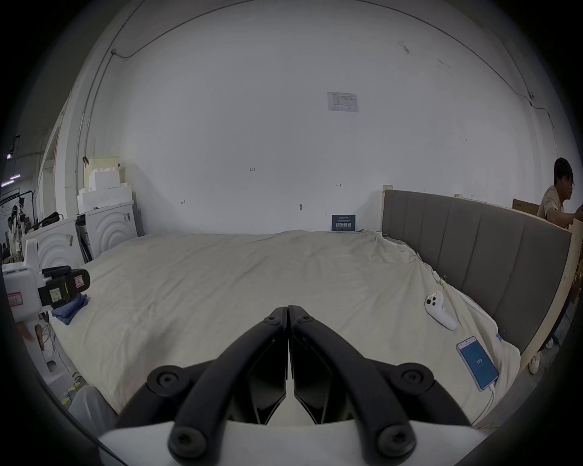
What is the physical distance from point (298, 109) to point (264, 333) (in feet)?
4.361

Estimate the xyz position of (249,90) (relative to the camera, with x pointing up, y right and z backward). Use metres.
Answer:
(1.078, -0.318, -0.988)

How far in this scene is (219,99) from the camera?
1012 mm

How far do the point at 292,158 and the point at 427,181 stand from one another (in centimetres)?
109.0

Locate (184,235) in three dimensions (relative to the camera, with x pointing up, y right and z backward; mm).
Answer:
(-14, -857, -1206)

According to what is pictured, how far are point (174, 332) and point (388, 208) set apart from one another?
1.203 meters

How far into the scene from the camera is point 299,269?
0.662 metres

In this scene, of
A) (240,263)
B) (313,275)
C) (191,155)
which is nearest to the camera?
(313,275)

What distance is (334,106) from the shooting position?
99.5 cm

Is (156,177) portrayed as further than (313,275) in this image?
Yes

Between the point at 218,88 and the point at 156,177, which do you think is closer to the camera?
the point at 218,88

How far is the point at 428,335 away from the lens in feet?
0.917

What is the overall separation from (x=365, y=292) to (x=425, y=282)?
225mm

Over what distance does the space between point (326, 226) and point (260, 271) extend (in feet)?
2.359

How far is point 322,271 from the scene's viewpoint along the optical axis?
0.638 meters

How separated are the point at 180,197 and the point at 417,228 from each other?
5.415 ft

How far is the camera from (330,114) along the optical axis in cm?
101.7

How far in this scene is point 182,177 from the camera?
1.202m

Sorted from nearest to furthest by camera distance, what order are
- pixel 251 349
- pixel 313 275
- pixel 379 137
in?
pixel 251 349 → pixel 313 275 → pixel 379 137

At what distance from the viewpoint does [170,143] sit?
1.122 meters

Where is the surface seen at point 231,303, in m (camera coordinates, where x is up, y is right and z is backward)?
(-0.208, -0.177, -0.464)

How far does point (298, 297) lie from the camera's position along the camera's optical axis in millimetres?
494

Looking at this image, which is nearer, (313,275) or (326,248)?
(313,275)
